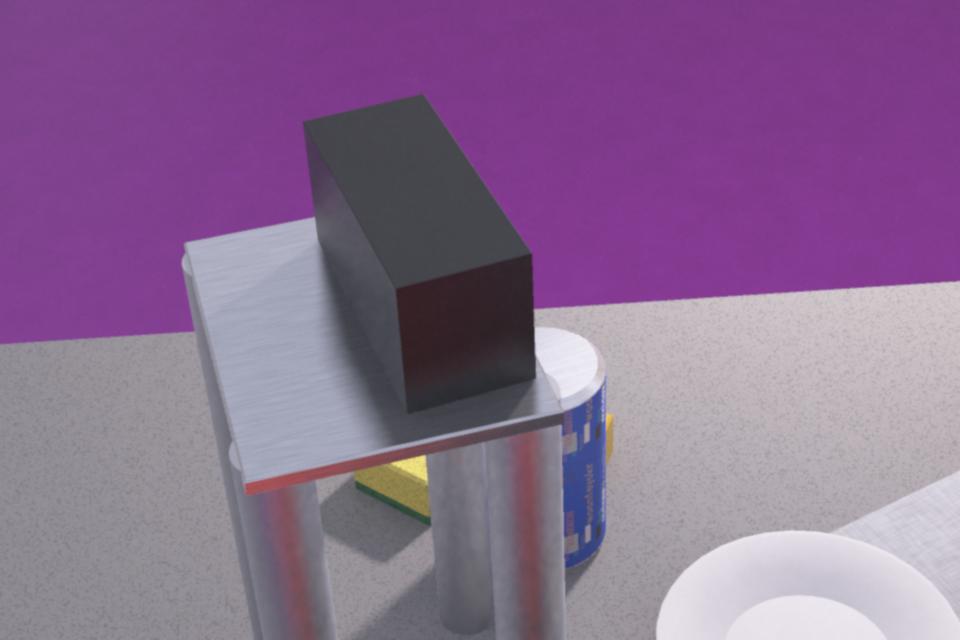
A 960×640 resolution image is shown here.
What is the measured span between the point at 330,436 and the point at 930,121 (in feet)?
7.492

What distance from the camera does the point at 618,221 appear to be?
257.6 centimetres

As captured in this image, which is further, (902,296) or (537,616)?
(902,296)

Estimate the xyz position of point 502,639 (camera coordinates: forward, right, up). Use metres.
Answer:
(0.723, 0.009, -0.134)

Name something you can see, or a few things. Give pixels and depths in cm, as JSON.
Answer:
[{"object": "block", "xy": [422, 252], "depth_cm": 62.0}]

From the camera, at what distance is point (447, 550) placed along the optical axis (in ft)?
2.803

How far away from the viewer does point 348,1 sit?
315.6 cm

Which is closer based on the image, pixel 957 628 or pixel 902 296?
pixel 957 628

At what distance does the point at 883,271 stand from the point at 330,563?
1.664m

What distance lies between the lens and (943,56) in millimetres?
2907

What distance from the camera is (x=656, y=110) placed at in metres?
2.814

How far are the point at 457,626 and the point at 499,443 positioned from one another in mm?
264

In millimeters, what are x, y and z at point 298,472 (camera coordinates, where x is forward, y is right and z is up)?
(622, -66, -55)

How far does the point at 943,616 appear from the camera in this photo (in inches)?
34.03

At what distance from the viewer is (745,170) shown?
2666 mm

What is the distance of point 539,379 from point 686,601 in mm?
272

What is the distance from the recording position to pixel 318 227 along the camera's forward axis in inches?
28.38

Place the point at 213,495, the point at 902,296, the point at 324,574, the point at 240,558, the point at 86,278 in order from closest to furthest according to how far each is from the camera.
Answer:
the point at 324,574, the point at 240,558, the point at 213,495, the point at 902,296, the point at 86,278
